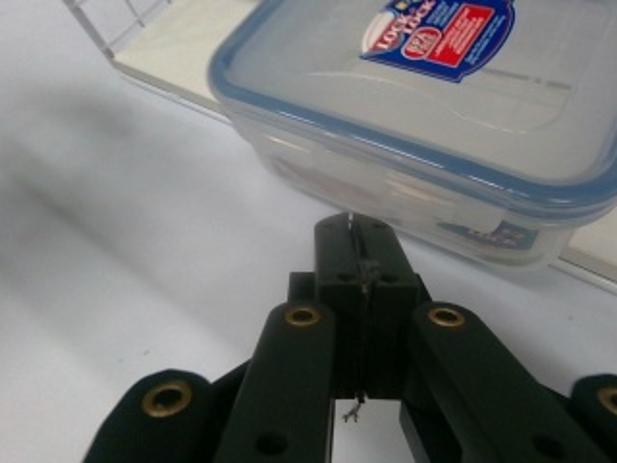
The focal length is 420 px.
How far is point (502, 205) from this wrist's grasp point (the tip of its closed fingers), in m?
0.042

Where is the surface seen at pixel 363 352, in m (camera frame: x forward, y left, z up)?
(0.078, -0.010, -0.022)

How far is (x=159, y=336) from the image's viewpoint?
6.47 inches

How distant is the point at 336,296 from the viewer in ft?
0.253

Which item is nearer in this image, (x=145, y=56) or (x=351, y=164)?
(x=351, y=164)

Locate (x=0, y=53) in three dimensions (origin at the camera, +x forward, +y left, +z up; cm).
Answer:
(30.8, 22.8, 13.3)

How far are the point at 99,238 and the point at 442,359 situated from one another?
7.11 inches

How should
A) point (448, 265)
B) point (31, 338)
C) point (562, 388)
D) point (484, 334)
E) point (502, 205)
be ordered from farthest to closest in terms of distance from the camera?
point (31, 338), point (448, 265), point (562, 388), point (502, 205), point (484, 334)

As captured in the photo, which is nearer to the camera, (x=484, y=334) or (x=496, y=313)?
(x=484, y=334)

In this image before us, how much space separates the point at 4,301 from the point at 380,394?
18.8cm

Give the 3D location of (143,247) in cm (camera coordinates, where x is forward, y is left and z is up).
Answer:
(18.8, 7.4, -0.7)

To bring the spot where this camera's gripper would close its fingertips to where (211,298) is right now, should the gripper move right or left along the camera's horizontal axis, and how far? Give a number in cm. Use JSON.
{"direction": "left", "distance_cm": 4.8}

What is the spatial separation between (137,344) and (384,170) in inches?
4.62

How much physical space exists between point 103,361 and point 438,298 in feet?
0.429

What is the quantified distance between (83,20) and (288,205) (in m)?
0.163

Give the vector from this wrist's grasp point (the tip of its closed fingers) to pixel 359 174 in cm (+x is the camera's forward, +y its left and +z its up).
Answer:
(1.8, -0.7, 2.4)

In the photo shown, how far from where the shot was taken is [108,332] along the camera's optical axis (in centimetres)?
17.0

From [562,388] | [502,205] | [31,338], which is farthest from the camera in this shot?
[31,338]

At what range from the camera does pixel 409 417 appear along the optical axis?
7.4 centimetres

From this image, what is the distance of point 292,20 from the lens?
0.149 meters

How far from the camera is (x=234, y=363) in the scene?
0.152 meters

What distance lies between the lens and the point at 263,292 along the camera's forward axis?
16.4 cm

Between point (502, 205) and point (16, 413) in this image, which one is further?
point (16, 413)

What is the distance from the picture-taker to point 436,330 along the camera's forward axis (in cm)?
6.9

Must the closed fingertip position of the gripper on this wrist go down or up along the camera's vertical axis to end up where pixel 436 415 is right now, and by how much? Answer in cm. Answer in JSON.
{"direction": "down", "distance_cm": 2.3}

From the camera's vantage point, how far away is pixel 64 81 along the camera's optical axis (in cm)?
27.1

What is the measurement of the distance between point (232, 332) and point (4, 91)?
25.2cm
